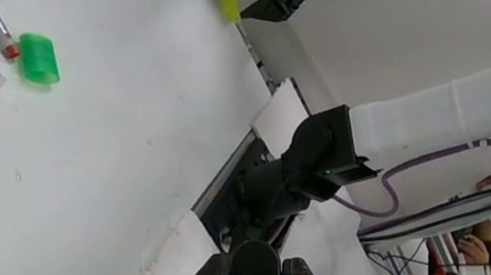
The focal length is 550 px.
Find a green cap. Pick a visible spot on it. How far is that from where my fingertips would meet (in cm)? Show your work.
Where the fingertips would meet: at (258, 265), depth ≈ 14.9 cm
Green cap: at (39, 65), depth ≈ 38.4 cm
Ahead = object depth - fingertip depth = 38.4 - 14.9 = 23.5 cm
Right of the fingertips ≈ -16.4 cm
Down from the fingertips ≈ -11.6 cm
Distance = √(ahead² + right² + down²) = √(23.5² + (-16.4)² + (-11.6)²) = 30.9 cm
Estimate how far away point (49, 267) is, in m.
0.357
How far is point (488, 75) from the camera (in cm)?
48.0
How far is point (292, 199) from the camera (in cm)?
58.0
